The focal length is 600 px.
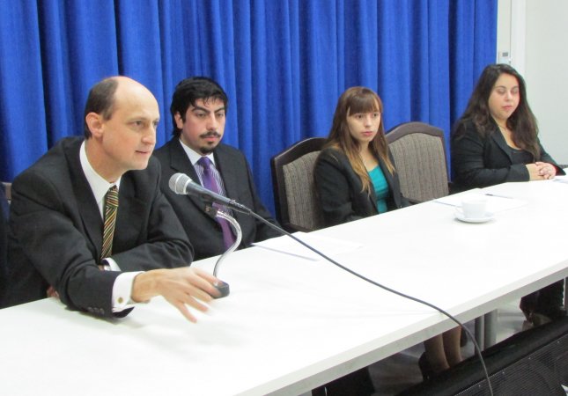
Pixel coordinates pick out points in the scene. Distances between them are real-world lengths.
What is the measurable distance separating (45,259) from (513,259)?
1.13 meters

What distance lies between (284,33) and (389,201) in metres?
0.93

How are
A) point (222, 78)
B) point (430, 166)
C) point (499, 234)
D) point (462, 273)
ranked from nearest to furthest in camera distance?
point (462, 273)
point (499, 234)
point (222, 78)
point (430, 166)

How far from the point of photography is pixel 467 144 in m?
2.90

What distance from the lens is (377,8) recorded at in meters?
3.21

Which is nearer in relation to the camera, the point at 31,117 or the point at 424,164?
the point at 31,117

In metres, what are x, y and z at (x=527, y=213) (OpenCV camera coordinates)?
(0.82, 0.05, 2.02)

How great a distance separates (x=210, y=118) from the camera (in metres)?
2.17

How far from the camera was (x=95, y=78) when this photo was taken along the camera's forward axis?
2.26 metres

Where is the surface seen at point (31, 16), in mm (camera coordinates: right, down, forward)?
(-880, -633, 2078)

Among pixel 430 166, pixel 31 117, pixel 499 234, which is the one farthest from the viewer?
pixel 430 166

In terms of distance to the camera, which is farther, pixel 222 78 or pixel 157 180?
pixel 222 78

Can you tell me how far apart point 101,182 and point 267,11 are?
1.59 metres

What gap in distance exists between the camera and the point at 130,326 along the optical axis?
117cm

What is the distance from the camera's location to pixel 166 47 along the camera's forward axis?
7.97 ft

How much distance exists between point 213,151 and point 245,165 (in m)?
0.15

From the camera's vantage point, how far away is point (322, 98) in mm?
3010

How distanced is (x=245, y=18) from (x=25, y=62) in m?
0.97

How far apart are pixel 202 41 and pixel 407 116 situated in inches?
52.9

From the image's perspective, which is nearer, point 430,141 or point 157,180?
point 157,180

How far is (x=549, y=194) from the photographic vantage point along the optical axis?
2.32m

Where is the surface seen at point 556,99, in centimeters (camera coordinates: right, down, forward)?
(194, -70, 423)

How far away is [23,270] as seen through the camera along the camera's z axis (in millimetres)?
1467
